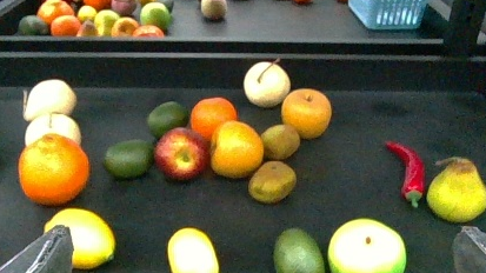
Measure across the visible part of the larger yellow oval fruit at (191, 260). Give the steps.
True size ≈ 5.7 cm
Edges: (169, 266), (215, 255)
Apparent size = √((215 - 169)² + (266 - 255)²) = 47 px
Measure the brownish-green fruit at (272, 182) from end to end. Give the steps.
True size ≈ 7.5 cm
Edges: (255, 200), (289, 165)
Apparent size = √((289 - 255)² + (200 - 165)²) = 49 px
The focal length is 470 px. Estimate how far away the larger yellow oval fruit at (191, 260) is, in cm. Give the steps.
Distance from the camera = focal length · true size / apparent size = 470 · 5.7 / 47 = 57.0 cm
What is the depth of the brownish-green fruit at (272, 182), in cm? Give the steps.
Distance from the camera = focal length · true size / apparent size = 470 · 7.5 / 49 = 71.9 cm
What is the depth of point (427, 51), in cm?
115.0
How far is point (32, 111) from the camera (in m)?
0.884
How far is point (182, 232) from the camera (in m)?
0.605
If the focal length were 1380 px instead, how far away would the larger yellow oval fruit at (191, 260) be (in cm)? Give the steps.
Distance from the camera = focal length · true size / apparent size = 1380 · 5.7 / 47 = 167.4 cm
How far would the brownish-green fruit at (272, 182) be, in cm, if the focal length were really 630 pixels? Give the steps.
Distance from the camera = focal length · true size / apparent size = 630 · 7.5 / 49 = 96.4 cm
